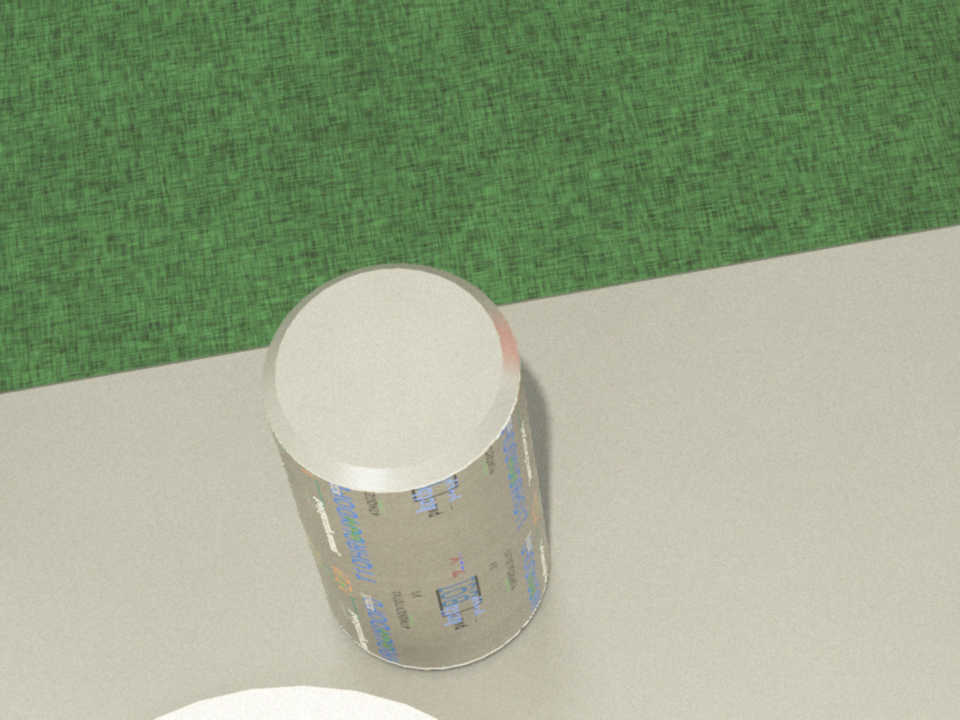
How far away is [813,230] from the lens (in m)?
1.62

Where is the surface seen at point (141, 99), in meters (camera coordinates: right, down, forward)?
(-0.210, -0.161, 1.705)

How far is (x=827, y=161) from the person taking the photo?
5.379 feet

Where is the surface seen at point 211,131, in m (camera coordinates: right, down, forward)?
(-0.165, -0.140, 1.689)

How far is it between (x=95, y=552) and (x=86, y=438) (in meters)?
0.04

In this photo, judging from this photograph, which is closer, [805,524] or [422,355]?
[422,355]

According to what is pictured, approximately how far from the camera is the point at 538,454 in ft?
2.68

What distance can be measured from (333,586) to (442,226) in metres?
0.89

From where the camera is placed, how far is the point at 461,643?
0.77m

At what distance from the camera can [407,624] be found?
755 mm

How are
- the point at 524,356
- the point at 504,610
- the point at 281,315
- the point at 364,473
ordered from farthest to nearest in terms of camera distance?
the point at 281,315
the point at 524,356
the point at 504,610
the point at 364,473

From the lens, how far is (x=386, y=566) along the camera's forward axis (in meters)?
0.72

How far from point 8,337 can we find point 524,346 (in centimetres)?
84.6

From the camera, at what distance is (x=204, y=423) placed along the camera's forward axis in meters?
0.83

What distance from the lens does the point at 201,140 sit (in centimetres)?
168.6

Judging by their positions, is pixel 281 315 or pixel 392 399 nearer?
pixel 392 399

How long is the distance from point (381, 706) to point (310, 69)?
3.220ft
